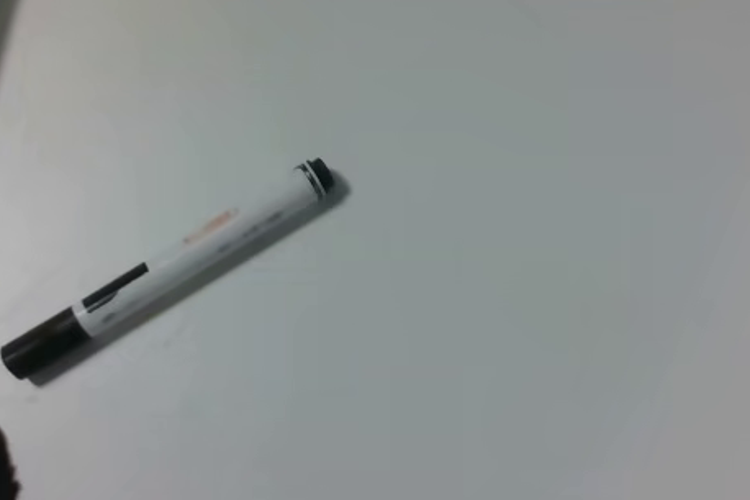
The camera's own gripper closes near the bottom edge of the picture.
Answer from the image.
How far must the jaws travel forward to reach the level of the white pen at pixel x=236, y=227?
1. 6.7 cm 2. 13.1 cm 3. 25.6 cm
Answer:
3
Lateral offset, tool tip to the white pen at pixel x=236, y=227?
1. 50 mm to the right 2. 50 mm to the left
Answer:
2
